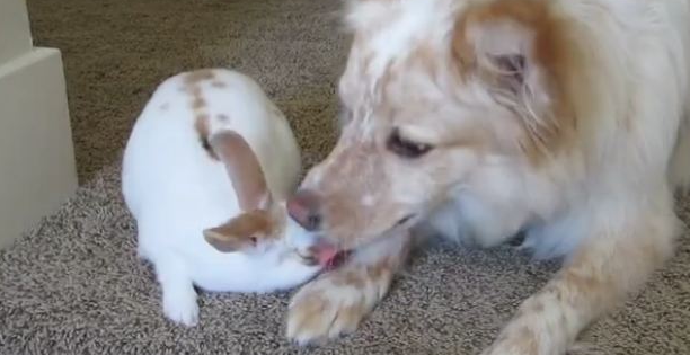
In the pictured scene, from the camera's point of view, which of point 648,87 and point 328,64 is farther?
point 328,64

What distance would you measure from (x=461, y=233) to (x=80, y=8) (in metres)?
1.58

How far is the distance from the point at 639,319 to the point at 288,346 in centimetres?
46

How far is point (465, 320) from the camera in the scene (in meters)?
1.20

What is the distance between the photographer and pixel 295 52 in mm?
2227

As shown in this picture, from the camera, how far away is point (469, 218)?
130cm

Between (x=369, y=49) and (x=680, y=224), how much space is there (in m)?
0.56

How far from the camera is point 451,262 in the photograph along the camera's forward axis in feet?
4.45

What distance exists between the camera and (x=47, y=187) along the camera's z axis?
143cm

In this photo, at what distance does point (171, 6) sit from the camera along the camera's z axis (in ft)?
8.53

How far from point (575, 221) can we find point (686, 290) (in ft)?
0.58

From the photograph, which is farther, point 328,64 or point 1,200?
point 328,64

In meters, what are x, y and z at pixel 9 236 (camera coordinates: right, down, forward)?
(-0.48, 0.08, 1.35)

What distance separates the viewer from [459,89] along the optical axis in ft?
3.73

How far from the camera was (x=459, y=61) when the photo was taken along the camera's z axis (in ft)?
3.67

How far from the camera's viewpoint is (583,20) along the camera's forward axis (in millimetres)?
1210

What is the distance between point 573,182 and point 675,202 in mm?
401

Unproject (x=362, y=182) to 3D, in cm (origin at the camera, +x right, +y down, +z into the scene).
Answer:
(2, 1, 118)

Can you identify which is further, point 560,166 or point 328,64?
point 328,64

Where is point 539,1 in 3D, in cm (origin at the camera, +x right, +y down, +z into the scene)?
(23, -20, 106)

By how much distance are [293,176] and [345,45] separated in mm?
955
